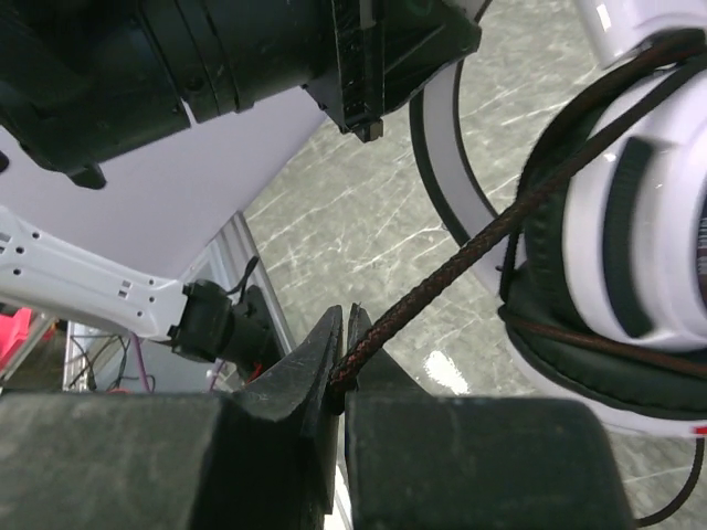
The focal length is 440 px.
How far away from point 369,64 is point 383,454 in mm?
172

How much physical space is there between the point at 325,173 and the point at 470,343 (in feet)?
1.232

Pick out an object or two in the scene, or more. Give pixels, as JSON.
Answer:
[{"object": "black-and-white headset", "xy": [646, 221]}]

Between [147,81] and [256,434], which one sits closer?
[256,434]

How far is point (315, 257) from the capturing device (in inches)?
23.91

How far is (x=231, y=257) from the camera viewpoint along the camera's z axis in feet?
2.431

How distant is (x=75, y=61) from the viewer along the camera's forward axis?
5.03 inches

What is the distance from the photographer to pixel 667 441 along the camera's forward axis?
29.3cm

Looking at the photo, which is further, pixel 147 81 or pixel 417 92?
pixel 417 92

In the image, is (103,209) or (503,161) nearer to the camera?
(503,161)

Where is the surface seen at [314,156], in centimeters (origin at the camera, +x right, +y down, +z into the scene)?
(-7.9, -17.6, 71.8)

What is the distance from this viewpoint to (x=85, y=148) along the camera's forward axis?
0.143 metres

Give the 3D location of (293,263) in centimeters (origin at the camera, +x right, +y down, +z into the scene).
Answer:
(-10.0, 0.1, 63.4)

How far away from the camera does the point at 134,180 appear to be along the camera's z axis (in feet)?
2.246

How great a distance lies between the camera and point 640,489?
0.291m

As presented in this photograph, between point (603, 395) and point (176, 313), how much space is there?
1.411 ft

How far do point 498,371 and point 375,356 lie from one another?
319 mm

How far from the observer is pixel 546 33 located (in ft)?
1.682
